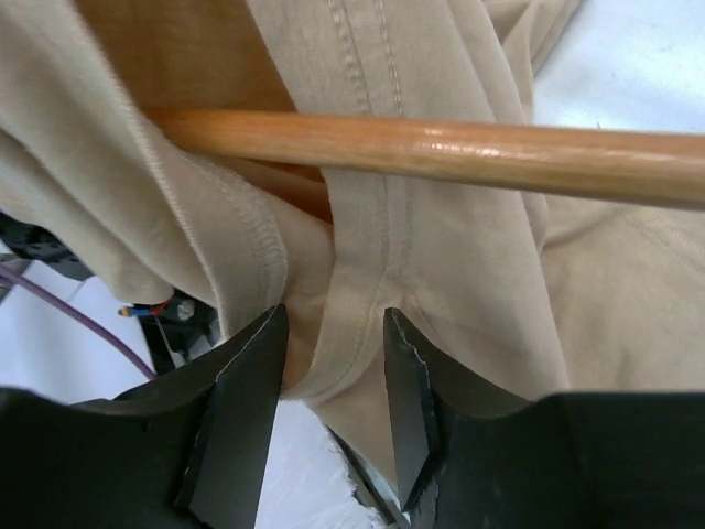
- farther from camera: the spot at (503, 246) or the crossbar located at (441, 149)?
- The spot at (503, 246) lies farther out.
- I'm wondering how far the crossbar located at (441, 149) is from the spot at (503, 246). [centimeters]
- ~6.4 centimeters
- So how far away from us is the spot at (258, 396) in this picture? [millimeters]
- It's 105 millimeters away.
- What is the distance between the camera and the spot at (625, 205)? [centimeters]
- It's roughly 22.1 centimeters from the lens.
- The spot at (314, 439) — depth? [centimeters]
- The depth is 27.5 centimeters.
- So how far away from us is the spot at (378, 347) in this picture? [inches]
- Roughly 6.6 inches from the viewpoint.
